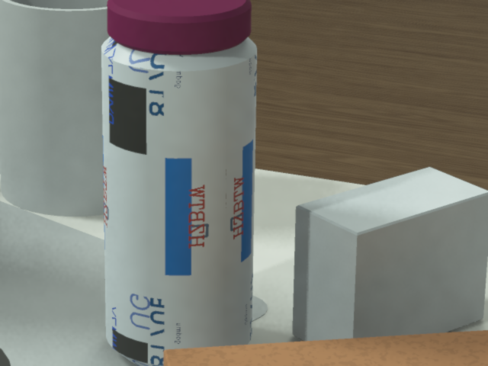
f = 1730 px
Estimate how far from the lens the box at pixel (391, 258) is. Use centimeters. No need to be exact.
70
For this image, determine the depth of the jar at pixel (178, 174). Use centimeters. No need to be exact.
67
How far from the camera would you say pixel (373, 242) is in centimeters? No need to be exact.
69
